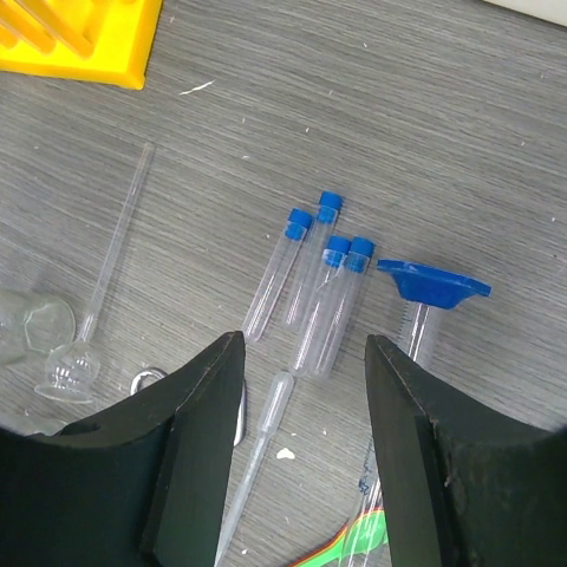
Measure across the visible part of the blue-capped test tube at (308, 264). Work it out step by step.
True size ≈ 8.4 cm
Edges: (288, 327), (332, 192)
Apparent size = sqrt((332 - 288)^2 + (327 - 192)^2) = 142 px
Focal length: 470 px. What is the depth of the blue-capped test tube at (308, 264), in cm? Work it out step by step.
Distance from the camera = focal length * true size / apparent size = 470 * 8.4 / 142 = 27.8 cm
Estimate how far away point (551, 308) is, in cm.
25.0
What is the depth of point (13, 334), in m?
0.264
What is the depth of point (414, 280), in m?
0.221
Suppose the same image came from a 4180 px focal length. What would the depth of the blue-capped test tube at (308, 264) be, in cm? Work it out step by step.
Distance from the camera = focal length * true size / apparent size = 4180 * 8.4 / 142 = 247.3 cm
